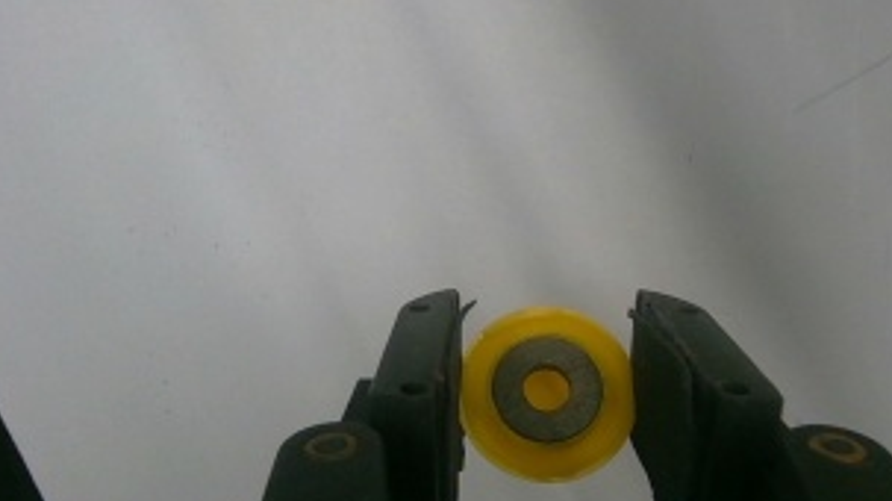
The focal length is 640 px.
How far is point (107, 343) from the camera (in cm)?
15.9
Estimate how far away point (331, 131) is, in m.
0.16
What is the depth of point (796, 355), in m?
0.16
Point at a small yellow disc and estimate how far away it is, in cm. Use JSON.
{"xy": [546, 369], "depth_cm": 8.7}
